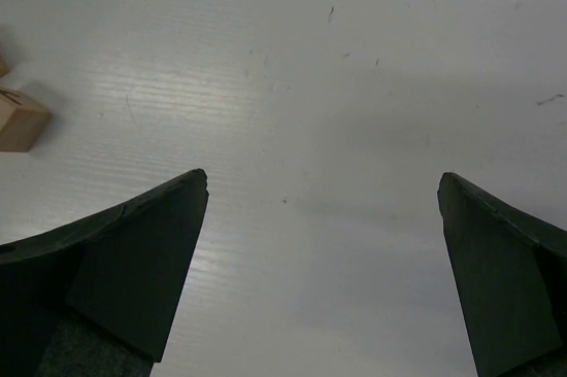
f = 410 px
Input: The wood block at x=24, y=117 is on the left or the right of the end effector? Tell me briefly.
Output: My answer: left.
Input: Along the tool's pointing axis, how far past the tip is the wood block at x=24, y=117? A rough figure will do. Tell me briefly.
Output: 0.07 meters.
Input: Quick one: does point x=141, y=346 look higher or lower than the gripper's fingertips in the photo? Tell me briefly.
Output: In the photo, point x=141, y=346 appears lower than the gripper's fingertips.
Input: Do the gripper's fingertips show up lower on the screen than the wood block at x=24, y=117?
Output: Yes.
